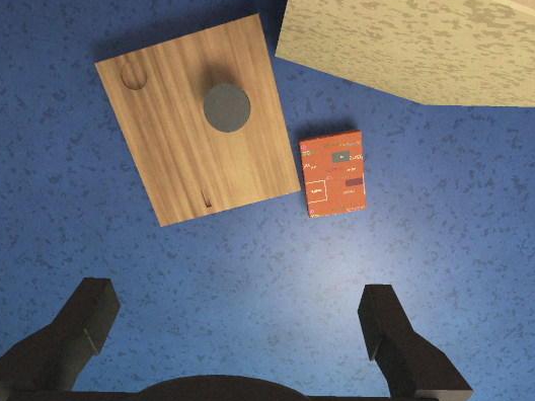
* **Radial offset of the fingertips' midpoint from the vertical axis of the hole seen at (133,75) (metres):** 0.129
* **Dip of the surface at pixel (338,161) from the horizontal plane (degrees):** 0
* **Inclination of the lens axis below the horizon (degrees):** 74
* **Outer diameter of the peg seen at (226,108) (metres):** 0.034
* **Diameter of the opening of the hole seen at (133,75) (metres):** 0.020
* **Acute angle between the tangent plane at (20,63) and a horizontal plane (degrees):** 0
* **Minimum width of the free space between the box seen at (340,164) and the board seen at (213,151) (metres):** 0.004
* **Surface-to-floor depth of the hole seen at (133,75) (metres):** 0.003
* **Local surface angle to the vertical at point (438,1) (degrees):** 0
